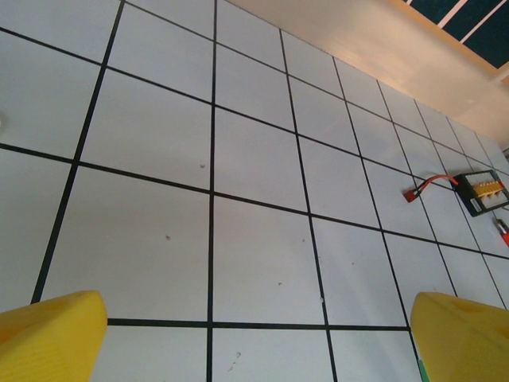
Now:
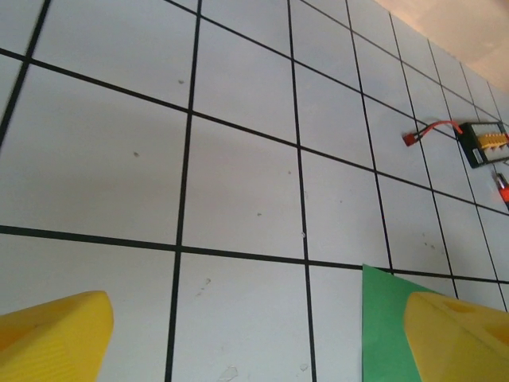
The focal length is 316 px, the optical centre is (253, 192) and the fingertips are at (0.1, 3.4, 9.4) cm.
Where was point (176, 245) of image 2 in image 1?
[208, 321]
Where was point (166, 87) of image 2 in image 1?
[190, 172]
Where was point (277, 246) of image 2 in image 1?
[299, 313]
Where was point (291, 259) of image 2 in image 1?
[313, 326]
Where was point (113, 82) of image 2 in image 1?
[145, 173]
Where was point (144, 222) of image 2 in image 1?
[177, 301]
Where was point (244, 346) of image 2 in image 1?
out of view
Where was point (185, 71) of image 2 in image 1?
[205, 156]
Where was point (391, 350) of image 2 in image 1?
out of view
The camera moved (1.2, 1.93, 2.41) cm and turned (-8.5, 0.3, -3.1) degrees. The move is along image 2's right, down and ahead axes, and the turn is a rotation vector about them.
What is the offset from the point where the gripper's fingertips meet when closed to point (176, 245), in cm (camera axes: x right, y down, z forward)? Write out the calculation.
Same point in image 1: (208, 321)
Lens distortion: small
Without the rotation = (208, 321) rotated by (8.5, -0.3, 3.1) degrees = (203, 267)
Shift in x = 203 − 176 = 27 px
Pixels from centre = 203 − 253 = -50 px
Depth = (focal length × move right − pixels from centre × move ahead) / shift = (316 × 1.2 − (-50) × 2.41) / 27 = (379.2 − (-120.5)) / 27 = 499.7 / 27 = 18.5 cm
Right of the camera = (x − centre x) × depth / focal length = (176 − 253) × 18.5 / 316 = -4.5 cm
Down from the camera = (y − centre y) × depth / focal length = (245 − 192) × 18.5 / 316 = 3.1 cm
Offset = (right, down, depth) − fingertips = (-4.5, 3.1, 18.5) − (0.1, 3.4, 9.4) = (-4.6, -0.3, 9.1) cm
Would closing now pinch that exact spot? no
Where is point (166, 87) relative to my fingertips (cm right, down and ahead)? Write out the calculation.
Same point in image 1: (190, 172)
Lens distortion: small
Without the rotation = (190, 172) rotated by (8.5, -0.3, 3.1) degrees = (189, 121)
Shift in y = 121 − 87 = 34 px
Pixels from centre = 121 − 192 = -71 px
Depth = (focal length × move down − pixels from centre × move ahead) / shift = (316 × 1.93 − (-71) × 2.41) / 34 = (609.88 − (-171.11)) / 34 = 780.99 / 34 = 23.0 cm
Right of the camera ≈ -6.3 cm
Down from the camera ≈ -7.8 cm
Offset = (right, down, depth) − fingertips = (-6.3, -7.8, 23.0) − (0.1, 3.4, 9.4) = (-6.4, -11.2, 13.6) cm
Would closing now pinch that exact spot? no
